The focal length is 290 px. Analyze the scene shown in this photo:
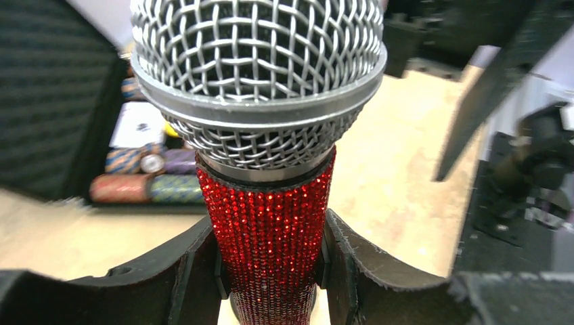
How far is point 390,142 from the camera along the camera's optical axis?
504 mm

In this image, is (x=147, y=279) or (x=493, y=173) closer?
(x=147, y=279)

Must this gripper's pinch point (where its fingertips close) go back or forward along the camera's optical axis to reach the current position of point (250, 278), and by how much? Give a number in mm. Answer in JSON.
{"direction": "back", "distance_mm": 45}

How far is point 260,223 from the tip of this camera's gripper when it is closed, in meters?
0.067

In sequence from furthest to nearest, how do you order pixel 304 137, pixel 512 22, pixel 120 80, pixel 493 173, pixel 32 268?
pixel 120 80 → pixel 493 173 → pixel 32 268 → pixel 512 22 → pixel 304 137

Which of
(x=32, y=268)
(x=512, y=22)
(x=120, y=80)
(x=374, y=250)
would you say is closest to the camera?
(x=374, y=250)

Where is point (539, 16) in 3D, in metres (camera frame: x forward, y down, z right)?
(0.150, -0.077, 0.129)

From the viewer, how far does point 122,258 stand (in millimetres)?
392

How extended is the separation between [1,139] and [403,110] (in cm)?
59.1

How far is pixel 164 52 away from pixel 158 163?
16.11 inches

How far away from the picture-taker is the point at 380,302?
2.06 inches

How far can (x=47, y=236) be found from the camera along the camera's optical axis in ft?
1.322

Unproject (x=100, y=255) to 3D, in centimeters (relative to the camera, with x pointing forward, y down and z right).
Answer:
(39.3, 12.4, -26.1)

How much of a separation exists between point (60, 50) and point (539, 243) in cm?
75.8

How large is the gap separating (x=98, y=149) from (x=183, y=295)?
1.467 feet

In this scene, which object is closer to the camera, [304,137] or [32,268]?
[304,137]

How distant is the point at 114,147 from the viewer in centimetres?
44.4

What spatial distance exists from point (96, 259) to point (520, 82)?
0.490 metres

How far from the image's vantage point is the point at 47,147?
38.5 cm

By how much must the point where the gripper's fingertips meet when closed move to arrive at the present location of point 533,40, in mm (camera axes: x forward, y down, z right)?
(7, -91, 139)

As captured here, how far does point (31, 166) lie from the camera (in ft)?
1.187

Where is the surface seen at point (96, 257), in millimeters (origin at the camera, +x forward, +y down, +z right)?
(392, 126, -266)

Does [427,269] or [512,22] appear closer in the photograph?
[512,22]

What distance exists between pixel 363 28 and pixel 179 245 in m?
0.082

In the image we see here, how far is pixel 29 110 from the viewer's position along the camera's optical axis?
37.2 cm

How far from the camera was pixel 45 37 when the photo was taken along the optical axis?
407 mm

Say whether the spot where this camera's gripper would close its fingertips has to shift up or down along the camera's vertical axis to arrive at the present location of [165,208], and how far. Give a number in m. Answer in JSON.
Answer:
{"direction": "down", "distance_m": 0.036}
